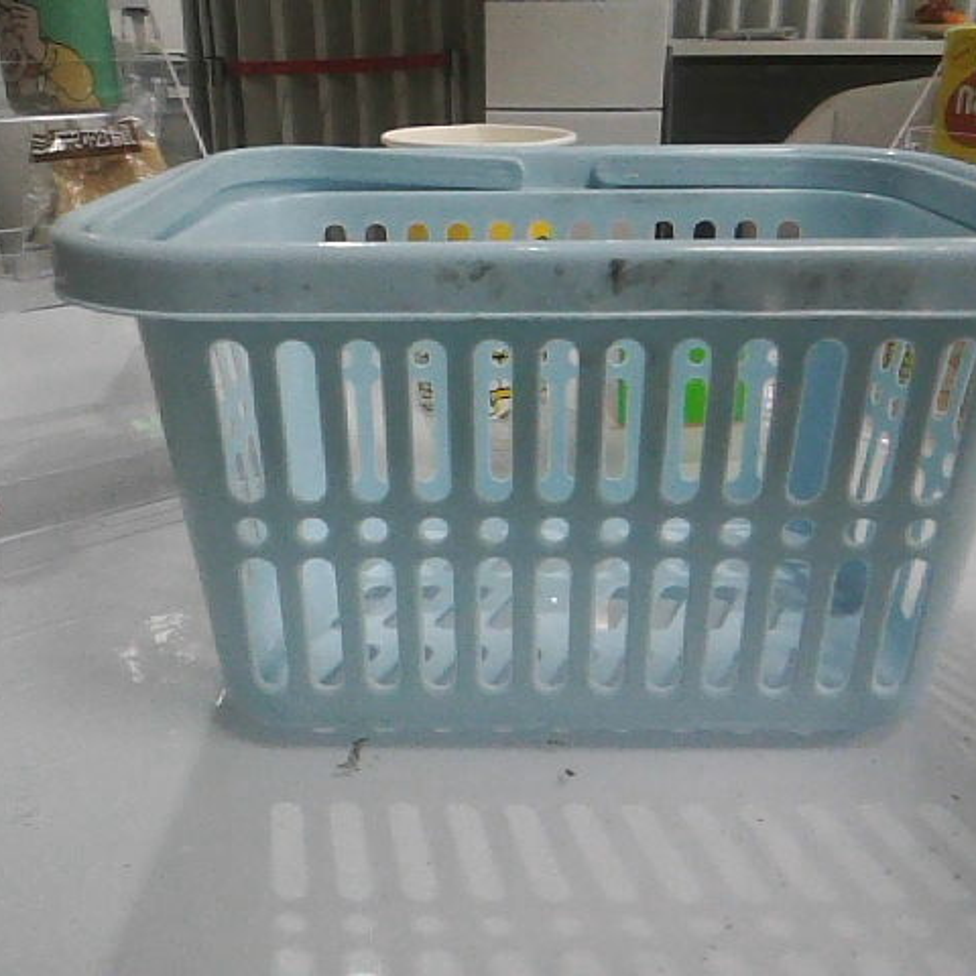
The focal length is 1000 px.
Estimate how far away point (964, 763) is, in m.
0.35
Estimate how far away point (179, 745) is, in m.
0.36
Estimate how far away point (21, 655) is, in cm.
41.1
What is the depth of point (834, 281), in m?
0.26
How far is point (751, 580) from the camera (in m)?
0.32
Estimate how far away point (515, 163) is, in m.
0.46
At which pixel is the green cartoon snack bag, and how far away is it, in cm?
(55, 55), 58.9 cm
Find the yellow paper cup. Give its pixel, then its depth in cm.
(462, 137), 68.1 cm
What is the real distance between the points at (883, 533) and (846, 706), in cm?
6.9
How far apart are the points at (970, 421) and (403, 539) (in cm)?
17.6
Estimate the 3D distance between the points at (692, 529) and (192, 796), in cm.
18.9
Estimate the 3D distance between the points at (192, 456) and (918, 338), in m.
0.22
